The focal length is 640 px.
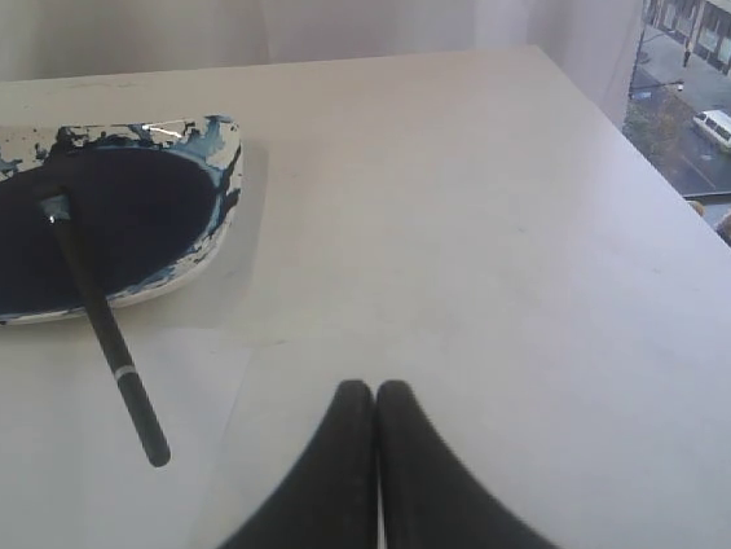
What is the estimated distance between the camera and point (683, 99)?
2.269m

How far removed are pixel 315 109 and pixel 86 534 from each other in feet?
1.401

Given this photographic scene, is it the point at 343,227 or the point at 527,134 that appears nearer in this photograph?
the point at 343,227

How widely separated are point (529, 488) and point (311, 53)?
621 millimetres

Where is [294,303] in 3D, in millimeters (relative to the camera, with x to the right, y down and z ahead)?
(-42, 17, 380)

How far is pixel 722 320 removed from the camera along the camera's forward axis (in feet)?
1.167

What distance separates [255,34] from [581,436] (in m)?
0.621

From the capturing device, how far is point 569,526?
0.264 metres

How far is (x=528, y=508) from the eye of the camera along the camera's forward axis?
0.889 feet

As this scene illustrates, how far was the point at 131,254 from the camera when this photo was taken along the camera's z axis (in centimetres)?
40.9

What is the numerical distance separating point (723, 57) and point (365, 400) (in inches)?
115.91

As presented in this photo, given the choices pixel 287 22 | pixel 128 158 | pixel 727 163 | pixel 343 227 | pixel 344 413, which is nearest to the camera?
pixel 344 413

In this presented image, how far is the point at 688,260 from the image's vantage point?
39.8cm

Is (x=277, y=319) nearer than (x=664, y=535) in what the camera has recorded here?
No

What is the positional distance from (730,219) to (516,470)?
1471mm

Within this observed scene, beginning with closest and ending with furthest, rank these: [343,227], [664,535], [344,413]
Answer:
[344,413] → [664,535] → [343,227]

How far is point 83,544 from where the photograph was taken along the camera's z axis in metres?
0.266

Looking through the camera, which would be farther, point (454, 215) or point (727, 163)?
point (727, 163)

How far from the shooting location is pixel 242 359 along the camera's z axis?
13.60 inches

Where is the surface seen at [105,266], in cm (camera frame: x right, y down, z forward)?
(-16.3, -0.5, 40.0)

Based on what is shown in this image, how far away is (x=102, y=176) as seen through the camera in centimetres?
48.9

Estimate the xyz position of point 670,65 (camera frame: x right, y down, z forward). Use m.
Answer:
(1.193, -0.817, 2.503)

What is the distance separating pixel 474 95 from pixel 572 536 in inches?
17.49
